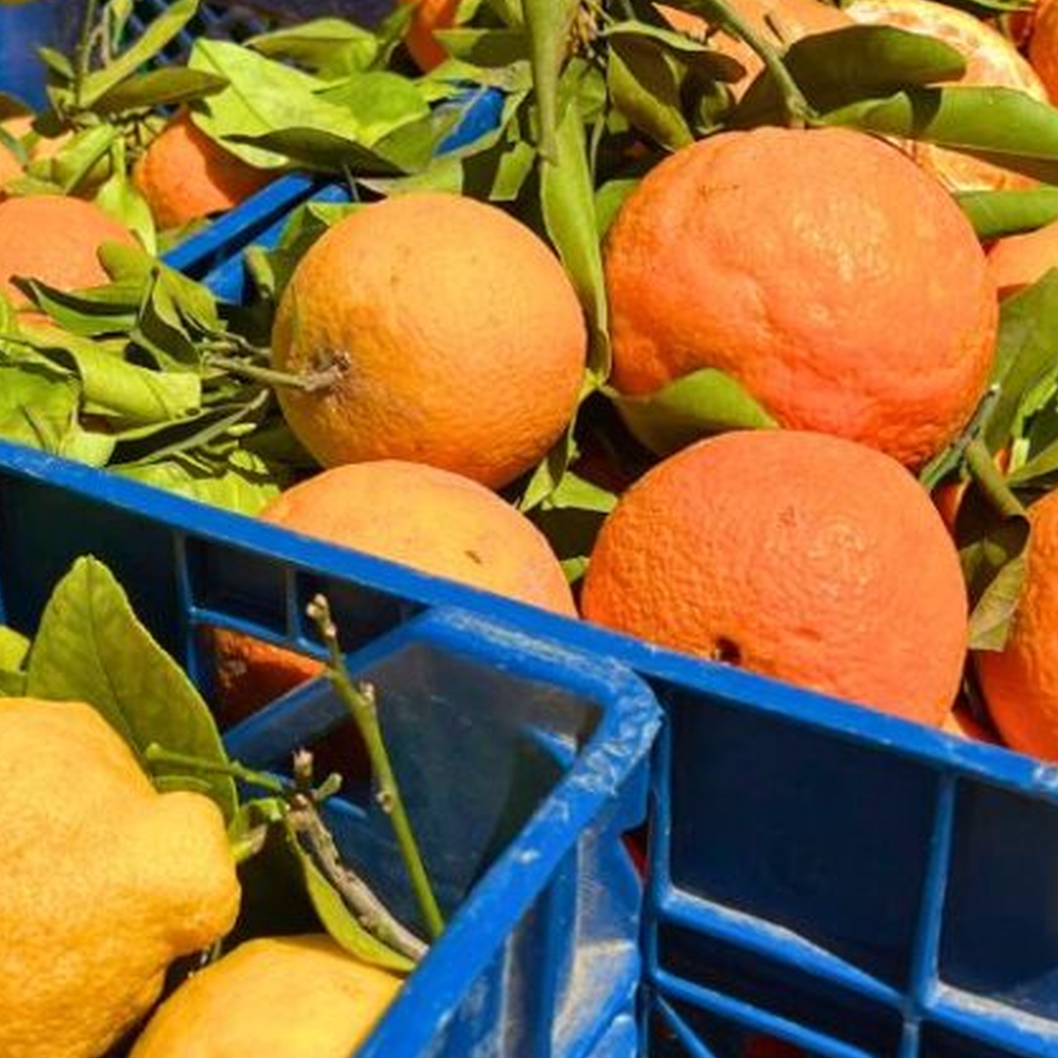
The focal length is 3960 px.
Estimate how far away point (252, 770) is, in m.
0.93
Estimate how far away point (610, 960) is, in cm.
89.0
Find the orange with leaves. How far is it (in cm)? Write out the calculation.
Pixel: (790, 569)
Endpoints: (607, 518), (967, 622)
Size in pixels = sqrt((967 - 607)^2 + (622 - 518)^2) = 375 px
Actual size: about 8.9 cm
Depth = focal length * actual size / size in pixels = 3960 * 8.9 / 375 = 94.0 cm
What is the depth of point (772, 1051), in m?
0.93
